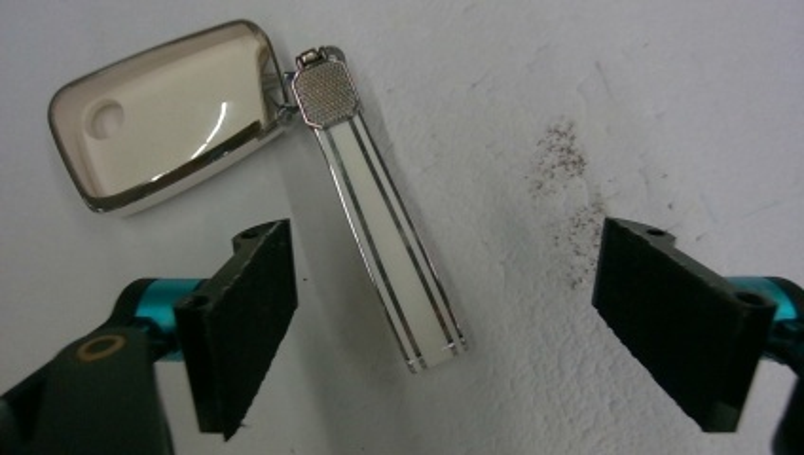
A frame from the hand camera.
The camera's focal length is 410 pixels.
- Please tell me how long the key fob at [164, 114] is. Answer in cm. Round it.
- Roughly 7 cm
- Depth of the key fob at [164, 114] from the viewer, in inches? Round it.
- Roughly 5 in
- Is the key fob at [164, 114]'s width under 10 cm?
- Yes
